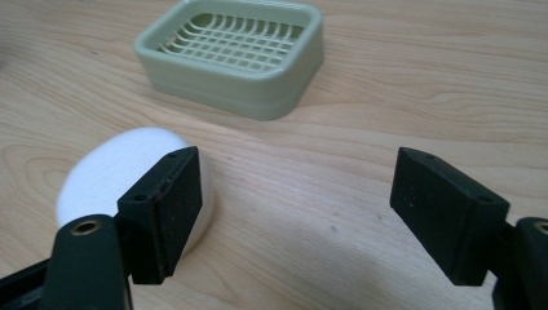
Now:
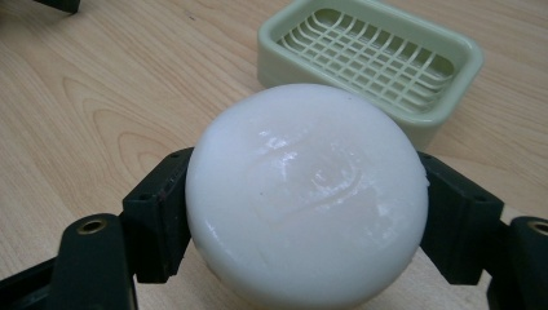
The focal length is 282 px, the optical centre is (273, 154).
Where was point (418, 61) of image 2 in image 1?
[280, 35]
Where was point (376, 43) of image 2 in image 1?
[246, 30]
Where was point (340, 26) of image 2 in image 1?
[215, 25]
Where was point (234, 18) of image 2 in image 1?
[131, 44]
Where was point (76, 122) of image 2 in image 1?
out of view
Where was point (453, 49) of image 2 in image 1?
[301, 17]
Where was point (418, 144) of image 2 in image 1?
[279, 98]
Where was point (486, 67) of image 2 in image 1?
[349, 28]
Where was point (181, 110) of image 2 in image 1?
[84, 128]
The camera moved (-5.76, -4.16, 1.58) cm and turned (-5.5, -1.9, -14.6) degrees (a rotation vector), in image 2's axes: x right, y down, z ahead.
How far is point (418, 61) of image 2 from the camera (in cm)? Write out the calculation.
In image 1: (280, 35)
Lens distortion: small
Without the rotation = (280, 35) rotated by (5.5, 1.9, 14.6) degrees = (325, 9)
Parallax in x = 325 − 418 = -93 px
Pixels from centre = 325 − 273 = 52 px
Depth = (focal length × move right − pixels from centre × move ahead) / parallax = (282 × (-5.76) − 52 × 1.58) / (-93) = (-1624.32 − 82.16) / (-93) = -1706.48 / (-93) = 18.3 cm
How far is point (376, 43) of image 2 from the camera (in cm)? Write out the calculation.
In image 1: (246, 30)
Lens distortion: small
Without the rotation = (246, 30) rotated by (5.5, 1.9, 14.6) degrees = (291, -5)
Parallax in x = 291 − 376 = -85 px
Pixels from centre = 291 − 273 = 18 px
Depth = (focal length × move right − pixels from centre × move ahead) / parallax = (282 × (-5.76) − 18 × 1.58) / (-85) = (-1624.32 − 28.44) / (-85) = -1652.76 / (-85) = 19.4 cm
